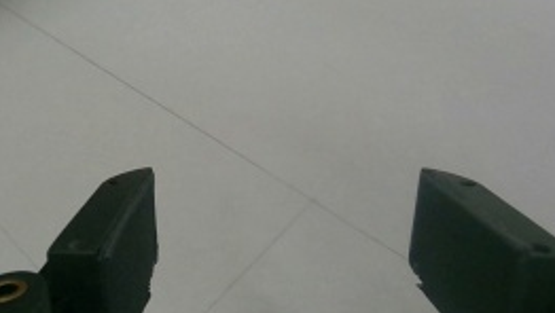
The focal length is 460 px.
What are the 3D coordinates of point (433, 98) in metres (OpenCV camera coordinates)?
(0.072, -0.027, 0.222)

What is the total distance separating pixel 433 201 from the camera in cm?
9.5

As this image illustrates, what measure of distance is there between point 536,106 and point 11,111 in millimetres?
255

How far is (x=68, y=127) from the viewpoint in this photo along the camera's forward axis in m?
0.222

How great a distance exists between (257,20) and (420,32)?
3.53 inches

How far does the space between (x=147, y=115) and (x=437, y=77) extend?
142mm

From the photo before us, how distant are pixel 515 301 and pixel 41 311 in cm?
6.9

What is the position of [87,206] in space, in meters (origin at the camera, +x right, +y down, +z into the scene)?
(-0.035, 0.009, 0.082)

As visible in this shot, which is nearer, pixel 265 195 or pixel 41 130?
pixel 265 195

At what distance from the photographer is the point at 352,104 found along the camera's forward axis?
22.2cm

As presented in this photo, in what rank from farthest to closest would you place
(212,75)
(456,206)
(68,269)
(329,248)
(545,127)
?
(212,75) → (545,127) → (329,248) → (456,206) → (68,269)

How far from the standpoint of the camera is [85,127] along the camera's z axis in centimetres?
22.1

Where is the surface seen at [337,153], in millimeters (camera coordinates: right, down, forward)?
(26, -1, 203)

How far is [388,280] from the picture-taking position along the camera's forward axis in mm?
164

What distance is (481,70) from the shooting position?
23.2 cm

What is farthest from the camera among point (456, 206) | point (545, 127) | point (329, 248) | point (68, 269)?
point (545, 127)

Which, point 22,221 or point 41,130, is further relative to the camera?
point 41,130

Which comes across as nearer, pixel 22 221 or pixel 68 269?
pixel 68 269

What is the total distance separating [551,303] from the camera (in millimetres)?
71

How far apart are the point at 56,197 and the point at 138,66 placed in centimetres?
8.9

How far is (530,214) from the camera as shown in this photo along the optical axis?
0.179 meters

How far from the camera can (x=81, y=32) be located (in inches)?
10.76

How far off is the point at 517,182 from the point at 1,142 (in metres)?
0.234
